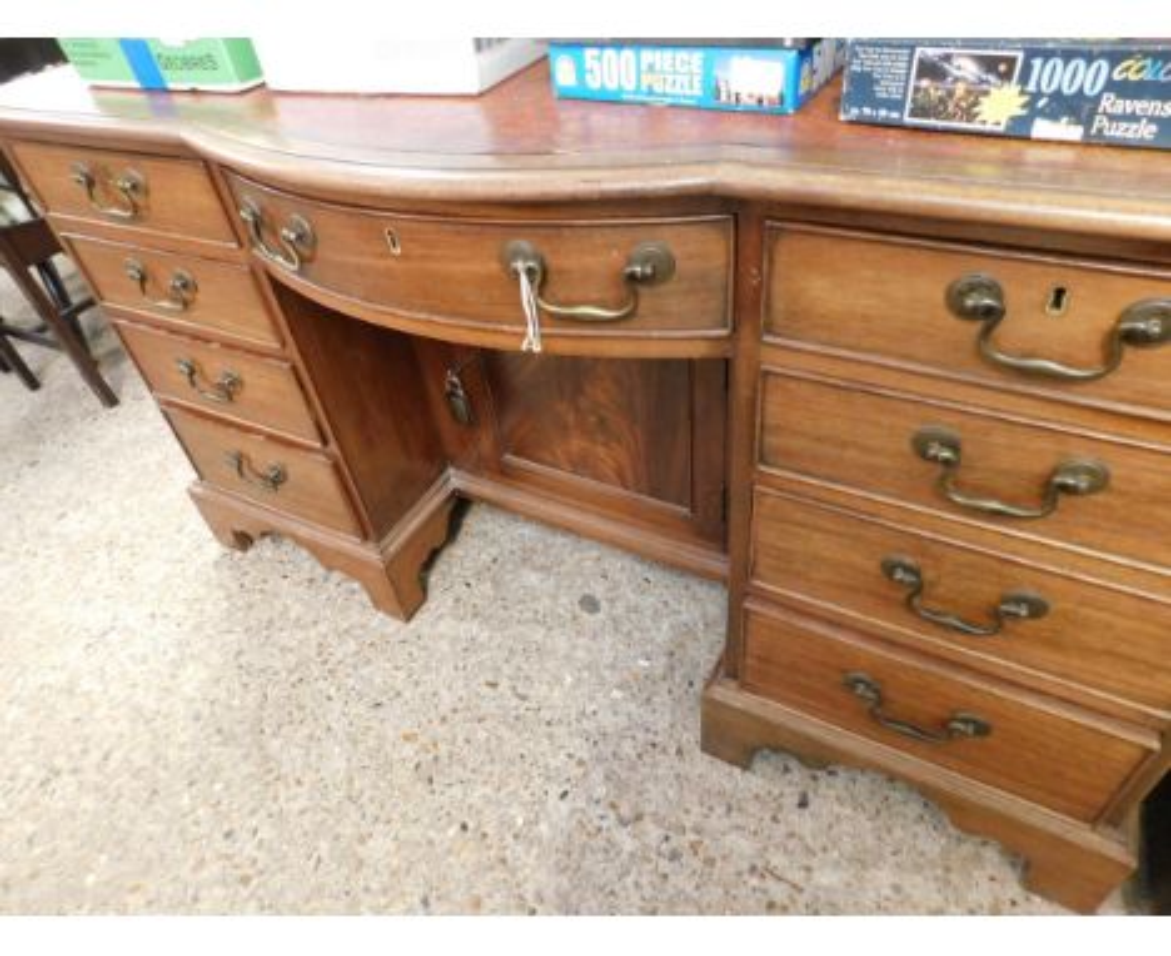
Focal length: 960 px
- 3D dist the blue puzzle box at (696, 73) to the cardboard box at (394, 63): 42.8 centimeters.
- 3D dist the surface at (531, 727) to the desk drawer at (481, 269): 90.5 centimeters.
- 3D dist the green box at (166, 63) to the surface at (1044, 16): 116.2 centimeters.
